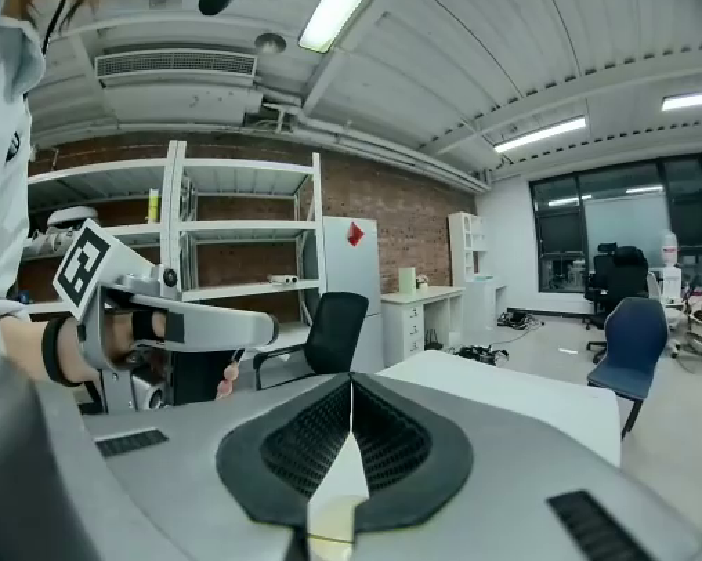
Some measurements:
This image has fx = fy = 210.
> The surface at 311,265 is how far from the camera in feet? Just the number.
5.9
> Distance of the surface at 437,138 from the lens in feet? Just the number.
8.4
> Which one is closer to the lens, the surface at 462,283 or the surface at 263,129, in this image?
surface at 263,129
> What's the camera's distance to the surface at 206,147 in feet? Just the number.
5.2
> Estimate the distance between the camera and the surface at 295,253. Answer in feet. Just the number.
6.8
